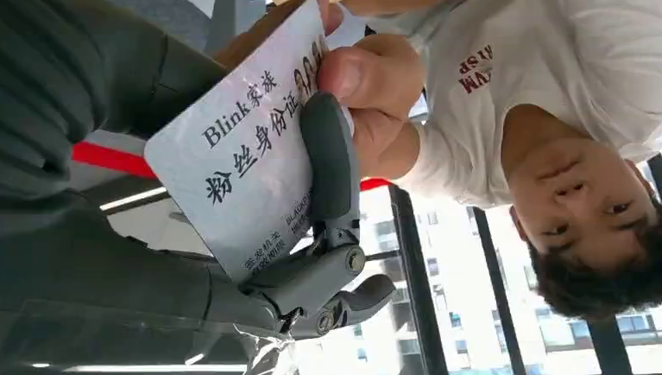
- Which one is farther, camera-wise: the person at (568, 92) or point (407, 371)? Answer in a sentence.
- Measured from the camera, the farther of the person at (568, 92) and point (407, 371) is point (407, 371).
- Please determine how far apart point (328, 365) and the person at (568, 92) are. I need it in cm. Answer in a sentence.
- From point (328, 365) to the person at (568, 92) it is 312.7 cm.
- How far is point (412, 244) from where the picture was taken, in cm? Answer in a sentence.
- The depth of point (412, 244) is 304.3 cm.
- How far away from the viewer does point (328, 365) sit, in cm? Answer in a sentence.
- Point (328, 365) lies at roughly 320.8 cm from the camera.
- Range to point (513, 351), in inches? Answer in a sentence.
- In camera coordinates, point (513, 351) has a depth of 105.3 in.
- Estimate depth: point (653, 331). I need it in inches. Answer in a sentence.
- The camera is separated from point (653, 331) by 92.4 in.
